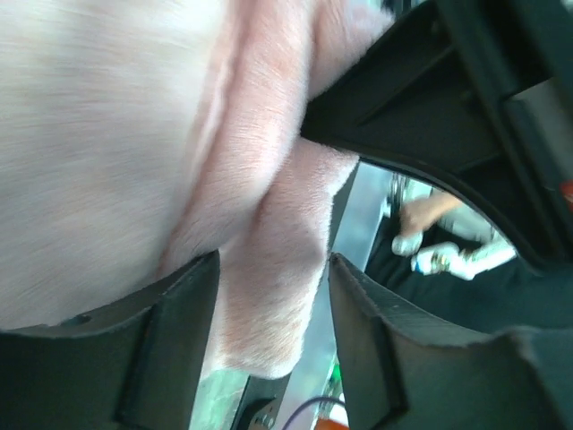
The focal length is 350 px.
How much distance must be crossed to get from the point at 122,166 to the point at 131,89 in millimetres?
25

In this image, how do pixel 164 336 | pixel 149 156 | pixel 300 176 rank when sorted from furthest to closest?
pixel 300 176
pixel 149 156
pixel 164 336

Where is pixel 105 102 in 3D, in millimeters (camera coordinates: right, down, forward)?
(-54, -34, 104)

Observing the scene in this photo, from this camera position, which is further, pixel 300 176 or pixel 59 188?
pixel 300 176

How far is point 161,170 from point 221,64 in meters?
0.045

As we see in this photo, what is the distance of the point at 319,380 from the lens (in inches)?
26.22

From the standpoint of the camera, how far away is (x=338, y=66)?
0.150m

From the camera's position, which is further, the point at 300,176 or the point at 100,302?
the point at 300,176

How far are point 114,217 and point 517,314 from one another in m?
1.082

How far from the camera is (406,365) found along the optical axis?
0.058 meters

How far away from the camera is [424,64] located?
126 millimetres

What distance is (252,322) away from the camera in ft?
0.508

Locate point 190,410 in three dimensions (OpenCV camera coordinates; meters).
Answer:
(-0.033, 0.067, 0.121)

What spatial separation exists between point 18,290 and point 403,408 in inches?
4.10

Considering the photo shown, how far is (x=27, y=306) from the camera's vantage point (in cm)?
10.1

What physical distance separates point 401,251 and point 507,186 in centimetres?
95.4

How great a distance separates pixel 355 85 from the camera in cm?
15.2

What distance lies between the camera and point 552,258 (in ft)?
0.324

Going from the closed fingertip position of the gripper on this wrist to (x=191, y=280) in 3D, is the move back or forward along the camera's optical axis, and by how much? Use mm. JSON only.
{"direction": "back", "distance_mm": 33}

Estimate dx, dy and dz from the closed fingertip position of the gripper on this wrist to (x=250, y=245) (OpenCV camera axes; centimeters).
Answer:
(-1.0, -0.5, 0.7)

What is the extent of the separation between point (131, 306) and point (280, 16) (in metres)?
0.114

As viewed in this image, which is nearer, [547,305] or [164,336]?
[164,336]

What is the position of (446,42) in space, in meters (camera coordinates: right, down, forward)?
(0.060, -0.065, 0.129)

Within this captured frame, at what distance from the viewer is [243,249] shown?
15.7cm

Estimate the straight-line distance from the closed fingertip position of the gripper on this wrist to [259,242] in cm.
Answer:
1.0

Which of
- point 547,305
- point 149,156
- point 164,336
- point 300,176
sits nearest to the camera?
point 164,336

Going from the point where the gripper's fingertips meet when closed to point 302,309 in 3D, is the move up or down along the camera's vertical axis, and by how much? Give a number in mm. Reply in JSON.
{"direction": "down", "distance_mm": 24}
